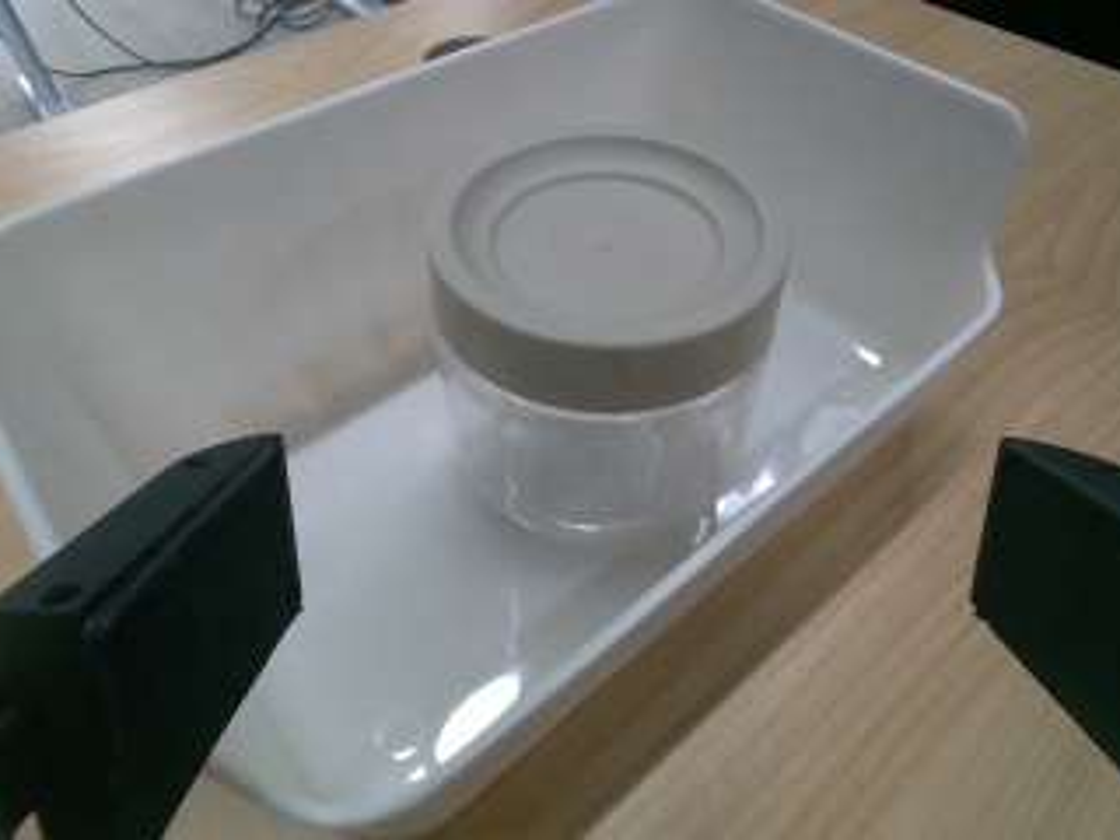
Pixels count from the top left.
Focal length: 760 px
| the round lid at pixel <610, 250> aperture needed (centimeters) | 7 |
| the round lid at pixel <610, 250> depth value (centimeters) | 17 |
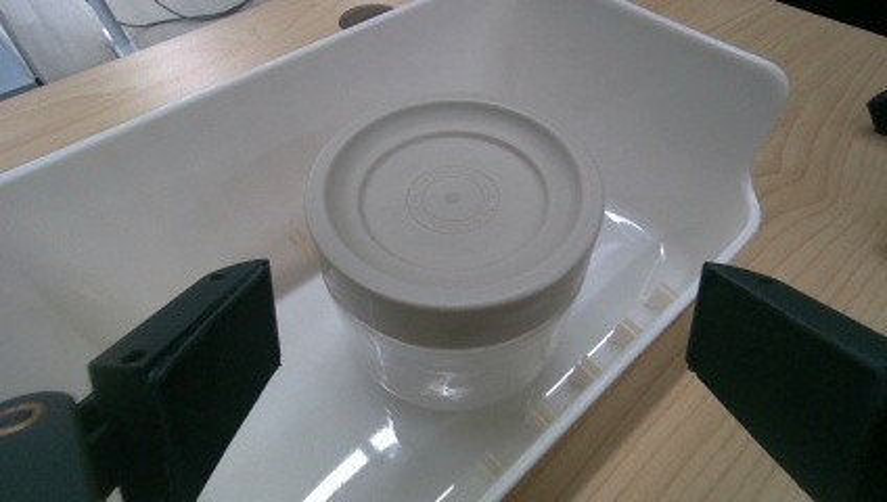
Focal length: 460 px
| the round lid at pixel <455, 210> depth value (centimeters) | 12 |
